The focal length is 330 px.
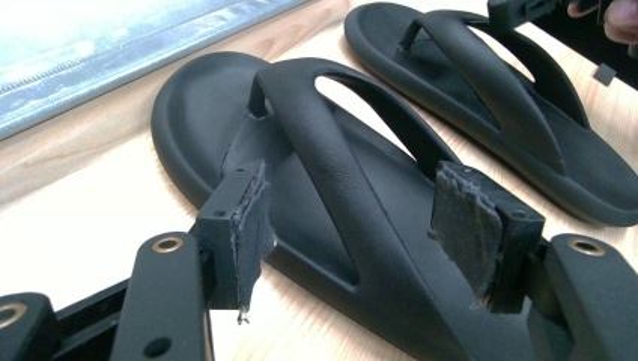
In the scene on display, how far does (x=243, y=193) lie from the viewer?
3.33 inches

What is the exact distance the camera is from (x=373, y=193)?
151 mm

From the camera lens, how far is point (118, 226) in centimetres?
16.6

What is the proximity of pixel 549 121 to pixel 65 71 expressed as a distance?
0.377 metres

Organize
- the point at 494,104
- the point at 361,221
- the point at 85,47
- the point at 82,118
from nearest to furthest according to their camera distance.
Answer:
the point at 361,221
the point at 82,118
the point at 85,47
the point at 494,104

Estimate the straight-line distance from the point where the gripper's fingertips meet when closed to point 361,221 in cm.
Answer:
3.7

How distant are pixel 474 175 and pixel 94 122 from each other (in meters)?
0.207

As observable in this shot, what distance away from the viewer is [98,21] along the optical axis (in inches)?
9.12

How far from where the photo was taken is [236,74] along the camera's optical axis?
0.218 m

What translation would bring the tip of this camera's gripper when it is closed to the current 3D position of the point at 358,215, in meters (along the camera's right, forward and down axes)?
(0.008, 0.034, 0.008)

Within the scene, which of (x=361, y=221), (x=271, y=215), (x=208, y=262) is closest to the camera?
(x=208, y=262)

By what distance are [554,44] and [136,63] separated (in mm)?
476

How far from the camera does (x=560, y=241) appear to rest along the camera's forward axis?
0.226 feet

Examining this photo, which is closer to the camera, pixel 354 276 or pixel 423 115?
pixel 354 276

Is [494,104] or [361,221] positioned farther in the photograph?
[494,104]

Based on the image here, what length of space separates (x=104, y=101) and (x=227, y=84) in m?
0.076

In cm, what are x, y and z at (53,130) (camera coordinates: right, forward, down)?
(-15.1, 18.4, -2.9)

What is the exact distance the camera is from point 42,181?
167 millimetres

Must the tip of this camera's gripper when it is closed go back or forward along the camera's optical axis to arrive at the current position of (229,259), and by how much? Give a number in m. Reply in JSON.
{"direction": "back", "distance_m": 0.039}

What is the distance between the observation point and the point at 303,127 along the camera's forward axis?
0.156 metres

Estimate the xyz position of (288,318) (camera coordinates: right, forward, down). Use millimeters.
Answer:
(-16, 165, 69)

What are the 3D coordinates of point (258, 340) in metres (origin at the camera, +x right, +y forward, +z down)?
(-0.029, 0.156, 0.077)

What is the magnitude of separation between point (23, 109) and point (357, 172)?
0.187 metres

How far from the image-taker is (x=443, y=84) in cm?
27.2

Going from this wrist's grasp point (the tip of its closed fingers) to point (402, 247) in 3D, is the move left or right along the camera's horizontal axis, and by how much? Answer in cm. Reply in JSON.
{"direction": "right", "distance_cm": 2.8}

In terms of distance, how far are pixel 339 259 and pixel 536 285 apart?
0.098 m
